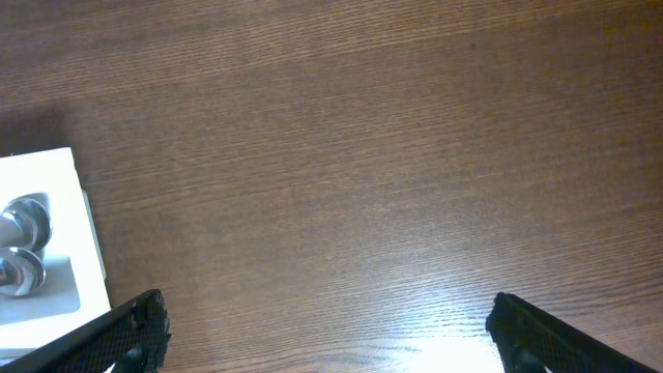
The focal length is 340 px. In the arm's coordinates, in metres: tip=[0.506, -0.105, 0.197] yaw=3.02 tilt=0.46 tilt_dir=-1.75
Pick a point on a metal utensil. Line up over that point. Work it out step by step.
Metal utensil: at (22, 265)
Going straight down, the gripper lands at: (322, 231)
Error right in the image ≈ -0.225 m
Error up in the image ≈ -0.023 m
Image right, in the arm's axes = (cos(yaw), sin(yaw)) = (cos(3.02), sin(3.02)) = (-0.993, 0.121)
Image up, in the arm's axes = (-sin(yaw), cos(yaw)) = (-0.121, -0.993)
Move = error right * image right + error up * image up = -0.225 * (-0.993, 0.121) + (-0.023) * (-0.121, -0.993) = (0.226, -0.004) m
New position = tip + move = (0.506, -0.105) + (0.226, -0.004) = (0.732, -0.109) m
Length of the move = sqrt(0.226^2 + (-0.004)^2) = 0.226 m
Lined up already (within 0.02 m)? 0.226 >= 0.02, so no
